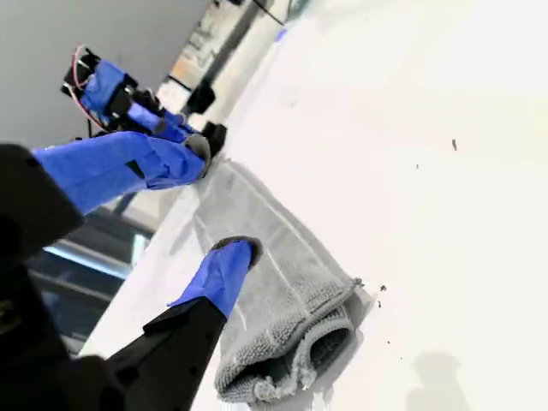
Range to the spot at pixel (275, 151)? I'd estimate 44.1 centimeters.
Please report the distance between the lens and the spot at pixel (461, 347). The depth is 16.1 centimeters.
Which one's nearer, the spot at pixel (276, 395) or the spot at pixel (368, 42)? It looks like the spot at pixel (276, 395) is nearer.
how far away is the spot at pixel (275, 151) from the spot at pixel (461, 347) They're about 31.5 centimeters apart.
